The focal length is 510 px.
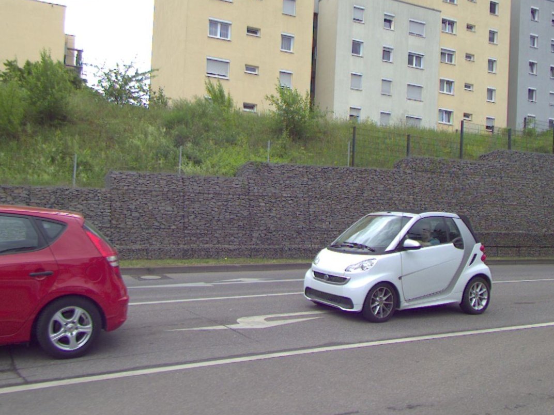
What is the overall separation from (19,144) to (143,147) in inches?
149

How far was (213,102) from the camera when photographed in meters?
21.1

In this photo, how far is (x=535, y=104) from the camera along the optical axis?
54095 millimetres

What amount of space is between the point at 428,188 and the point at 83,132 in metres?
11.9

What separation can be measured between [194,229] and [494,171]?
11647 mm

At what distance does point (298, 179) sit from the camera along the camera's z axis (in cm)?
1577

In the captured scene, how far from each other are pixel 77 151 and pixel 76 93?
614cm

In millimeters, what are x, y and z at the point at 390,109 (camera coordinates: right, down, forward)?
(9365, -7828, 43291)

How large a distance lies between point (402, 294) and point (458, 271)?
1115 mm

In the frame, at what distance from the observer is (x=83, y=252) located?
4978mm

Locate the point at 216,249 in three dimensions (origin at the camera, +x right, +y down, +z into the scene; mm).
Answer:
(-1696, 1113, 14025)

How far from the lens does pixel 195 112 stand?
761 inches

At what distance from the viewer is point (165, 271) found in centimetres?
1089

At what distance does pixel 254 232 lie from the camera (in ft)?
48.7

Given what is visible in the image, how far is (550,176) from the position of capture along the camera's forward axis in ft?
67.2

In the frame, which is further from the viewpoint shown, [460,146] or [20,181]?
[460,146]

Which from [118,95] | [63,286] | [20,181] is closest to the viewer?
[63,286]

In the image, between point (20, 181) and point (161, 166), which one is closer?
point (20, 181)

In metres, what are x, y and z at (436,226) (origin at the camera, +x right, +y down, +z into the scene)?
(2.51, 0.29, 8.30)

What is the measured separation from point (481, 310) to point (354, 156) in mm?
11597

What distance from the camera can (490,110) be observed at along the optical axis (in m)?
49.3

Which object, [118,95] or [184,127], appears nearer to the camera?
[184,127]

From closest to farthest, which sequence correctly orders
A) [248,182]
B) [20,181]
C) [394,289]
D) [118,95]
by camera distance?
[394,289] → [20,181] → [248,182] → [118,95]
